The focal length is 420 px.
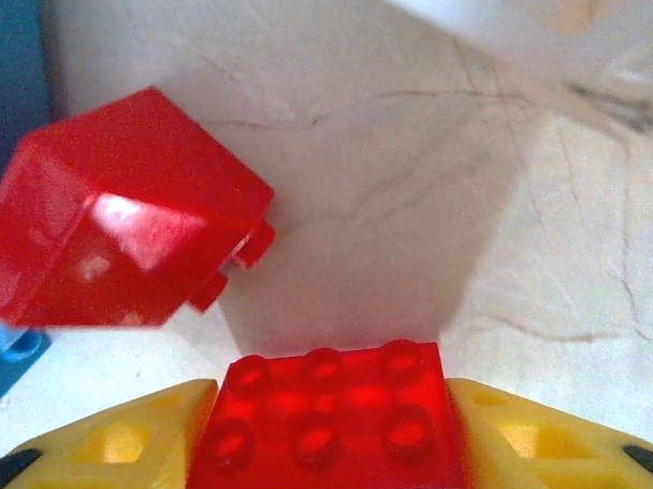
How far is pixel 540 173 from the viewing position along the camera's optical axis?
0.07 m

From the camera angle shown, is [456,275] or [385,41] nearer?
[385,41]

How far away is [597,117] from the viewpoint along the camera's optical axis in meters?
0.07

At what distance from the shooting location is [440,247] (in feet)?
0.27

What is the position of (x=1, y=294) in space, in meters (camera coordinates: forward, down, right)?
(0.057, 0.007, -0.045)

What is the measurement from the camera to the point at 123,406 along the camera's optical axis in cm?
7.6

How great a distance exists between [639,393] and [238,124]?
0.11 metres

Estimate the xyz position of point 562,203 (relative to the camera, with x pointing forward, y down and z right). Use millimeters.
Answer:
(76, -7, 43)

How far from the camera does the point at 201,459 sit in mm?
72

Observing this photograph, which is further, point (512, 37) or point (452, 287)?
point (452, 287)

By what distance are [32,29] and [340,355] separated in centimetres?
7.5

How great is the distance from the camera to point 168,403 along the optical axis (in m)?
0.08

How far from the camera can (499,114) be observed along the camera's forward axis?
6.9cm

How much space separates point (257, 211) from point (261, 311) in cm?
3.4

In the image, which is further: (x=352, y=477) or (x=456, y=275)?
(x=456, y=275)

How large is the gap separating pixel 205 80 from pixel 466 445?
0.255 feet

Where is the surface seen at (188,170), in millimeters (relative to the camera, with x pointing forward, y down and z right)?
(64, -11, -21)

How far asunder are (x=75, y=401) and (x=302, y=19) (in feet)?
0.40

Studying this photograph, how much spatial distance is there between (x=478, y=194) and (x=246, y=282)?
5.1 centimetres

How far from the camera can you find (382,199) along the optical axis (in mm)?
79

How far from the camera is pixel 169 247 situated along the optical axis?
0.202 feet
